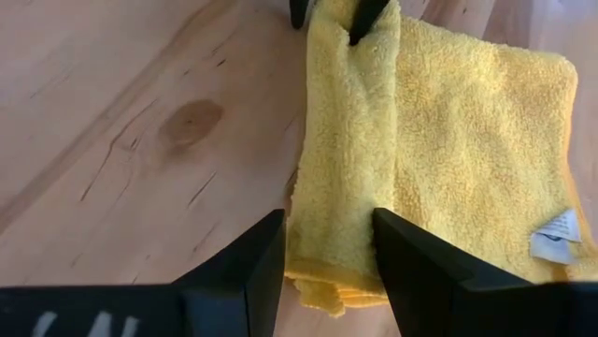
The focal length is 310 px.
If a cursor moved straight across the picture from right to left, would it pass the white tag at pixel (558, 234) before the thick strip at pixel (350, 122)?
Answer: yes
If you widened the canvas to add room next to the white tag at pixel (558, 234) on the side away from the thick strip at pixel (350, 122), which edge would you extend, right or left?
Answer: right
